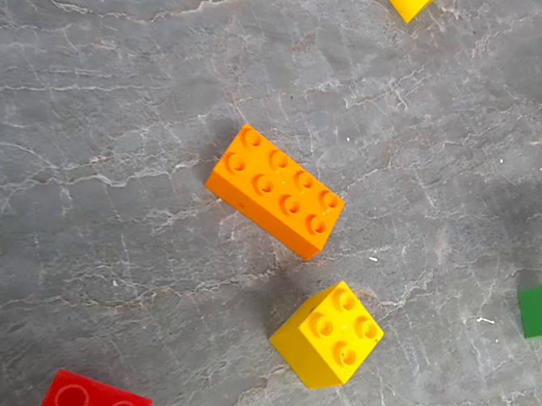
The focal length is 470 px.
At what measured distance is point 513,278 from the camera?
11.87 inches

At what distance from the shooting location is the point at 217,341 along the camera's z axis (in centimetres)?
21.9

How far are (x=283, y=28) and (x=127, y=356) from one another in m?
0.196

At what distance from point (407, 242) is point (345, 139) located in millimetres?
70

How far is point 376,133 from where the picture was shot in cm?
29.7

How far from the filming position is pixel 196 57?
0.268 m

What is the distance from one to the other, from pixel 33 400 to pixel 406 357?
0.177 m

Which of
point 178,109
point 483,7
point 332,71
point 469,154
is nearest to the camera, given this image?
point 178,109

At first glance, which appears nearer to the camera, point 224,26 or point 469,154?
point 224,26

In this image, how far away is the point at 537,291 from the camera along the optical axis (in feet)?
0.931

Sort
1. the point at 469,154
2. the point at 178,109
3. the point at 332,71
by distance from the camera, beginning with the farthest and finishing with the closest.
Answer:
the point at 469,154 > the point at 332,71 > the point at 178,109

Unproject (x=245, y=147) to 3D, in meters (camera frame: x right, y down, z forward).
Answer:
(-0.010, -0.024, 0.237)

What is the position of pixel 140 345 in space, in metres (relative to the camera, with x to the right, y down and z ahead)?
(-0.054, 0.058, 0.208)

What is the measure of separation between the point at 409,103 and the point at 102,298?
0.731ft

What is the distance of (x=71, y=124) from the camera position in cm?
23.2

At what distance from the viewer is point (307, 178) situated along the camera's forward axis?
0.243m

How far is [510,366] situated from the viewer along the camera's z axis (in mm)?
275

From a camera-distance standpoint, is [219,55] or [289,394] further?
[219,55]

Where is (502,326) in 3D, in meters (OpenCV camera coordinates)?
(0.155, 0.077, 0.283)

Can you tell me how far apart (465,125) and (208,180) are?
200mm

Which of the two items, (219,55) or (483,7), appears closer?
(219,55)

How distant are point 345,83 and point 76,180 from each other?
0.165 meters

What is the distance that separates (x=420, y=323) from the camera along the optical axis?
261 mm
